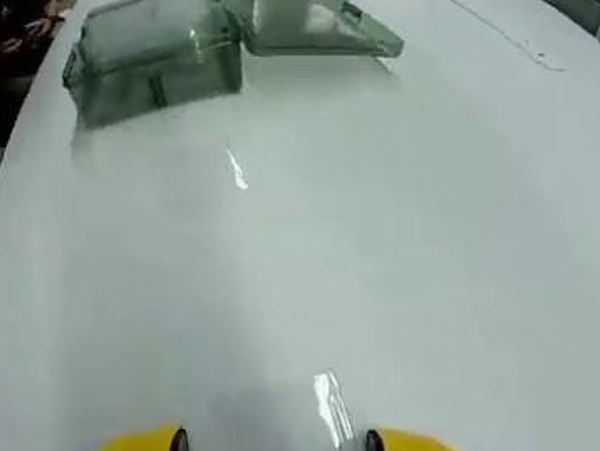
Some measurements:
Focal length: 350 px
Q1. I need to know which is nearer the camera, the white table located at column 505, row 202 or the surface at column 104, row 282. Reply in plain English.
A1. The surface at column 104, row 282.

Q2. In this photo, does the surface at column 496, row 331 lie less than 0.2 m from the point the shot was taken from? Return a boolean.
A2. true

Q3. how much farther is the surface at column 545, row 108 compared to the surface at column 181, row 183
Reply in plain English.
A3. Something like 0.092 m.

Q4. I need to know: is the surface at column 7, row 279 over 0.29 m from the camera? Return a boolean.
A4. false

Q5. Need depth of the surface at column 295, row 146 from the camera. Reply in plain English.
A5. About 0.200 m from the camera.

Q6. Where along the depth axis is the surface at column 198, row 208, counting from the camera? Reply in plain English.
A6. Roughly 0.171 m from the viewpoint.

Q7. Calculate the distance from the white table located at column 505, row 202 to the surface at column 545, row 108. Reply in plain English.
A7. Just about 0.177 m.

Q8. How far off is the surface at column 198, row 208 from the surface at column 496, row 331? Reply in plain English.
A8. Roughly 0.155 m.

